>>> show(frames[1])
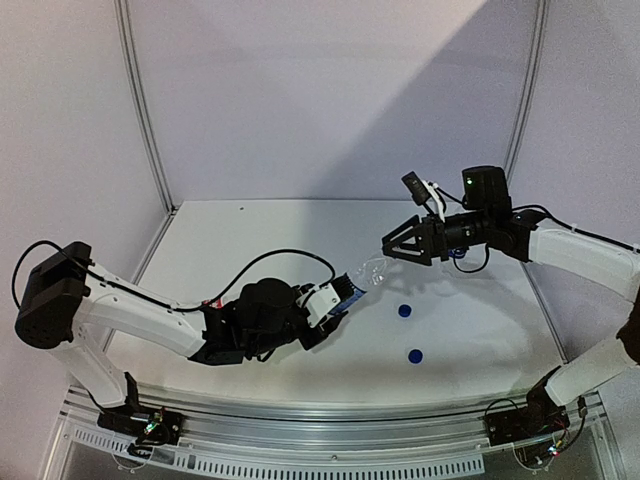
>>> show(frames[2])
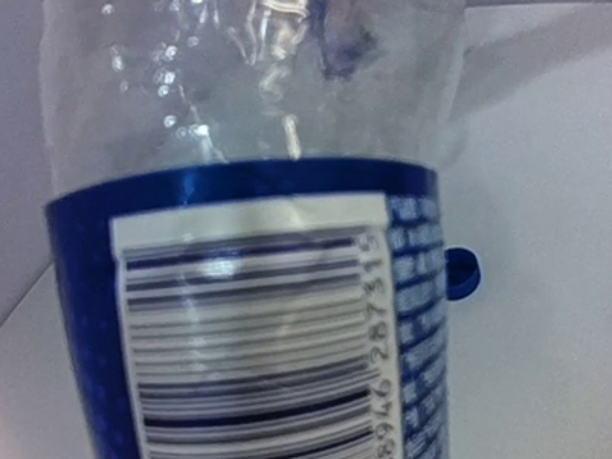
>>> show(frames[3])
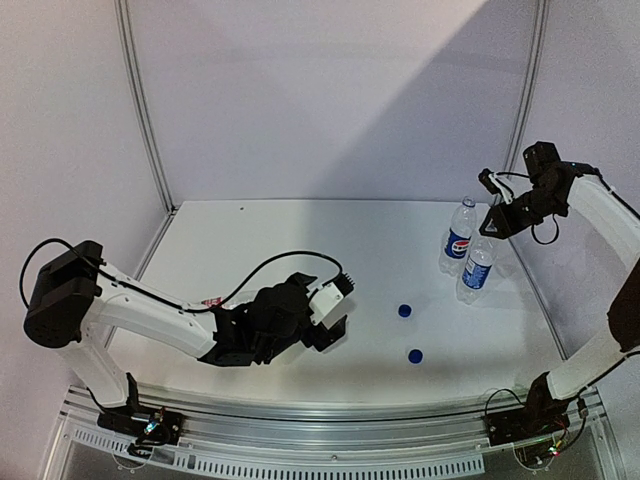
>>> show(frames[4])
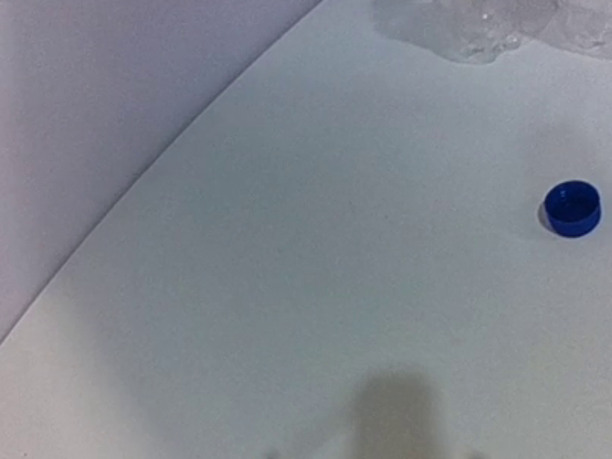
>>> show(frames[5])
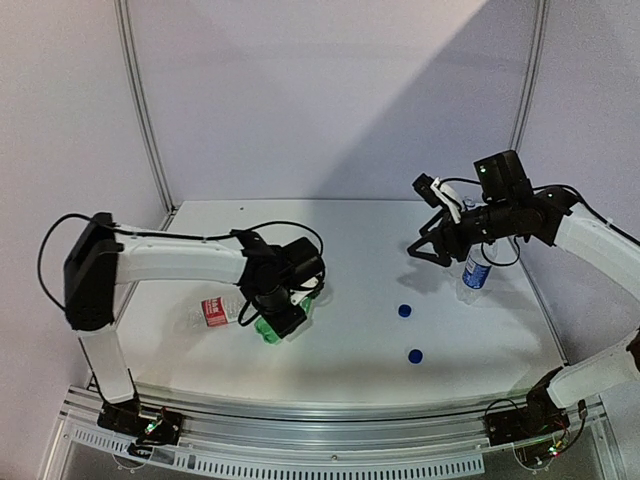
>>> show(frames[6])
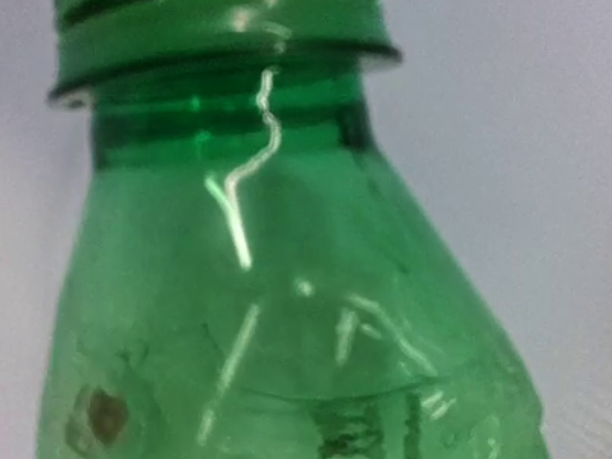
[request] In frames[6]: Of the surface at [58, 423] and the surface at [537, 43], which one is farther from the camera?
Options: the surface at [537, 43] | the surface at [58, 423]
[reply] the surface at [58, 423]
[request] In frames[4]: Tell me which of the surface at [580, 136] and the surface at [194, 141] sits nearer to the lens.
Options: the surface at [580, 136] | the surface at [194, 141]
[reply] the surface at [580, 136]
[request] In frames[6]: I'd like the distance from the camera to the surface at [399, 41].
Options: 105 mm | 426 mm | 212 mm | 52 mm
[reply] 212 mm
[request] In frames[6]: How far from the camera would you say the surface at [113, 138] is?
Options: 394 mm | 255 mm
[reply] 255 mm
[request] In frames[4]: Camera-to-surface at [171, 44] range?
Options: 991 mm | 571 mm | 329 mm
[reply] 571 mm
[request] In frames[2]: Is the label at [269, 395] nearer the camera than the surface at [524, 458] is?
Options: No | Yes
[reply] Yes
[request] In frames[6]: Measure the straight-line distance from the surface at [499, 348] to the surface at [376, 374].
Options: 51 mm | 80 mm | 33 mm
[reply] 51 mm
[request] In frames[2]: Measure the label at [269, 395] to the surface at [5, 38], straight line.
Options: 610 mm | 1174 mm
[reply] 610 mm
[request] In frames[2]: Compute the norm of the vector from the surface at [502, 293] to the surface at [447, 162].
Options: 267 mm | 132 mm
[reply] 132 mm
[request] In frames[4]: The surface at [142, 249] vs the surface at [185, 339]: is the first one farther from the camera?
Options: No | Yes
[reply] Yes
